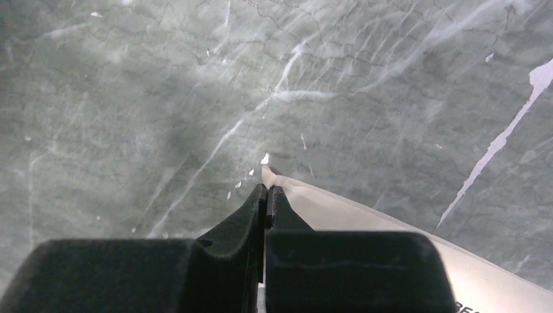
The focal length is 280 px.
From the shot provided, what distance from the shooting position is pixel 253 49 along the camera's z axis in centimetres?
13.5

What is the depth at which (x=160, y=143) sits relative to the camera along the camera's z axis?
0.505 feet

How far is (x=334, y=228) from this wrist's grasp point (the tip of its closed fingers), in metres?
0.042

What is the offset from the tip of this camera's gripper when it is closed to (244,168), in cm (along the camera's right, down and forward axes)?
(-1.4, -1.1, 0.5)

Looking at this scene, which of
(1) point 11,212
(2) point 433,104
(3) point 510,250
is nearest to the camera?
(2) point 433,104

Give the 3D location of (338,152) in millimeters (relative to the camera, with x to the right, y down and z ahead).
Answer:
(30, -2, 147)

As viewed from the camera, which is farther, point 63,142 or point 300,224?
point 63,142

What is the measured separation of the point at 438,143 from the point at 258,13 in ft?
0.352

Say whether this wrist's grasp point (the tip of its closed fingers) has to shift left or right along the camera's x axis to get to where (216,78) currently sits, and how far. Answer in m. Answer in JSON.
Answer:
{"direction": "left", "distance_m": 0.027}

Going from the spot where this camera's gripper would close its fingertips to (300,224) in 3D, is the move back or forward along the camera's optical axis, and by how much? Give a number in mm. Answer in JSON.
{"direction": "back", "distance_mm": 59}

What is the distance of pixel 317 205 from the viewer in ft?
0.509

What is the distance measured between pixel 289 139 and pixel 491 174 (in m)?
0.105

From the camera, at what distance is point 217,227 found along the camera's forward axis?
8.9 cm

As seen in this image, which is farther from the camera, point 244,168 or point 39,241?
point 39,241

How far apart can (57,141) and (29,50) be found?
0.049m

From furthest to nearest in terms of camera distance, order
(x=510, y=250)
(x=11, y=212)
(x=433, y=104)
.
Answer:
(x=11, y=212) → (x=510, y=250) → (x=433, y=104)

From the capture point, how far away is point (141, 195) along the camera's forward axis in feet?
0.543

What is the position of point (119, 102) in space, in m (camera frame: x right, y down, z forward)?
(-0.086, -0.028, 0.149)

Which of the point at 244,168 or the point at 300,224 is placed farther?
the point at 244,168

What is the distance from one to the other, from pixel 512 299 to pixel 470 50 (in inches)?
5.68

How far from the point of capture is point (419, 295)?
0.030 meters

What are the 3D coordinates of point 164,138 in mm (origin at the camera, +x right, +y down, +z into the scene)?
(-63, -9, 153)

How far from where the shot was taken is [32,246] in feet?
0.609

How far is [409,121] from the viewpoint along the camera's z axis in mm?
138

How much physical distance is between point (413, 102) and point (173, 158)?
0.128 m

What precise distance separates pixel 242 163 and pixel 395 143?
80 millimetres

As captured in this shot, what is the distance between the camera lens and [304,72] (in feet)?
0.445
